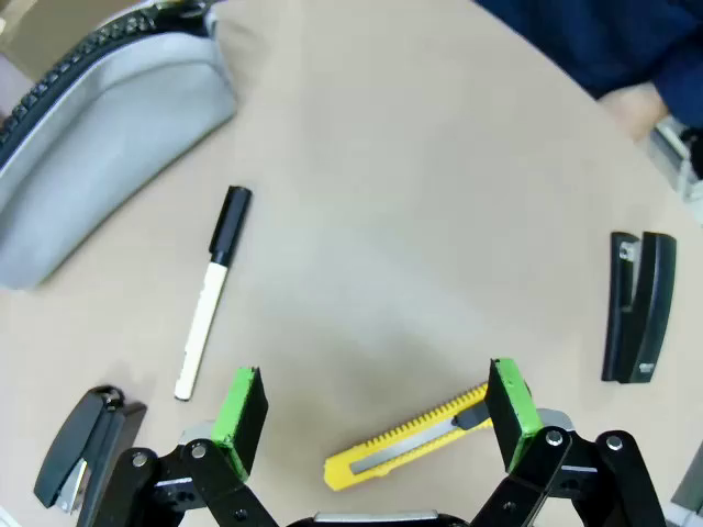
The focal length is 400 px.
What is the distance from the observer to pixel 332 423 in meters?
0.24

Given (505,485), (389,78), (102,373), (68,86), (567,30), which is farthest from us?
(567,30)

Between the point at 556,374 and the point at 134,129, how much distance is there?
0.32m

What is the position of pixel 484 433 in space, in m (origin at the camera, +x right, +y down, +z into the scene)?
(0.092, 0.111, 0.250)

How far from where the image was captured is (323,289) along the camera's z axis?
247 millimetres

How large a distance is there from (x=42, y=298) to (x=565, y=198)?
393 mm

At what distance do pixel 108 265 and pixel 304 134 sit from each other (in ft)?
0.52

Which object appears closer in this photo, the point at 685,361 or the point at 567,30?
the point at 685,361

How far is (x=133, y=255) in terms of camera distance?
0.772 ft

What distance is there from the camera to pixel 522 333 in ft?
0.85

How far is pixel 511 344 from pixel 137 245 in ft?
0.85

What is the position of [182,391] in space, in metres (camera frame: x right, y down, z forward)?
(-0.105, 0.076, 0.229)

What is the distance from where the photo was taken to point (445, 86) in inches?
10.75

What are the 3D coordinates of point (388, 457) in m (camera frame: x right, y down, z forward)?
(0.024, 0.121, 0.240)

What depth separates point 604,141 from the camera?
28.8cm

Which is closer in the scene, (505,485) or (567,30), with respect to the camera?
(505,485)

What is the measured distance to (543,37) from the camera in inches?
13.22

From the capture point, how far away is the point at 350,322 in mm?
247

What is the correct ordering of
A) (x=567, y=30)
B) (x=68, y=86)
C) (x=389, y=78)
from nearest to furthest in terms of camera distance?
1. (x=68, y=86)
2. (x=389, y=78)
3. (x=567, y=30)

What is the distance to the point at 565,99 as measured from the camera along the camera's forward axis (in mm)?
287

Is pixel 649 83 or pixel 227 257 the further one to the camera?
pixel 649 83

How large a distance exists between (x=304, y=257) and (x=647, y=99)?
1.322 feet

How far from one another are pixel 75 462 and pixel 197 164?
21.3 centimetres
